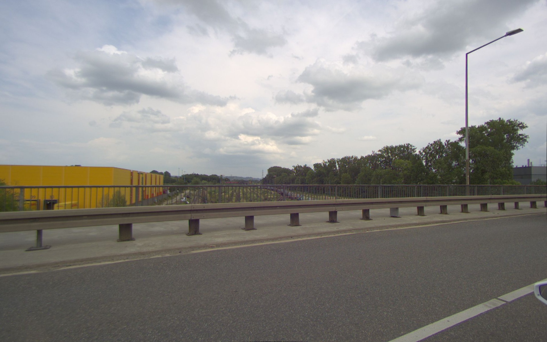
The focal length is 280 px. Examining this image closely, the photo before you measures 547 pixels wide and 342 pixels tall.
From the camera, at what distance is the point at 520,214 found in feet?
34.5

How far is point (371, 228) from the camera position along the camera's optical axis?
7283 mm

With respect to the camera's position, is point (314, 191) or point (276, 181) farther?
point (314, 191)

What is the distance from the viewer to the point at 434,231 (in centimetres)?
697

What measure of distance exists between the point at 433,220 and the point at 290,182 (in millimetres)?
4872

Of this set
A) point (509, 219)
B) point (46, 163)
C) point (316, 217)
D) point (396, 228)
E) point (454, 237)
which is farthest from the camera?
point (46, 163)

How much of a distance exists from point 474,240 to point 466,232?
93cm

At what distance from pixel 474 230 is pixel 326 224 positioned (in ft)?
12.9

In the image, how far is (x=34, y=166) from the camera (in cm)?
7819

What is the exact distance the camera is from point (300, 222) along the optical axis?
7382mm

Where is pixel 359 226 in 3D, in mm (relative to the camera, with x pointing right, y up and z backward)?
(2189, -1351, -7339)

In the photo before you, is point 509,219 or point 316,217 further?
point 509,219

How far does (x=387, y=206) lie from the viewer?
369 inches

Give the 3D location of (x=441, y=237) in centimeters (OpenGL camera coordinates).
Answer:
(379, -142, -639)

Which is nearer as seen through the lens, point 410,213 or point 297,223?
point 297,223

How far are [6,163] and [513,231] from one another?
105728 millimetres

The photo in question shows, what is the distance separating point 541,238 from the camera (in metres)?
6.61

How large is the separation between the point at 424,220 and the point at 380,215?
1268mm

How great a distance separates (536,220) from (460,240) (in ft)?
18.0

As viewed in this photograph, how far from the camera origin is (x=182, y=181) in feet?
28.4

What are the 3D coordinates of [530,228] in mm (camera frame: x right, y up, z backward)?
(6983, -1463, -7697)

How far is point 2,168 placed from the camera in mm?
76248

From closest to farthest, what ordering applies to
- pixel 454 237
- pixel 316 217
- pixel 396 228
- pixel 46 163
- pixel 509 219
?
pixel 454 237, pixel 396 228, pixel 316 217, pixel 509 219, pixel 46 163
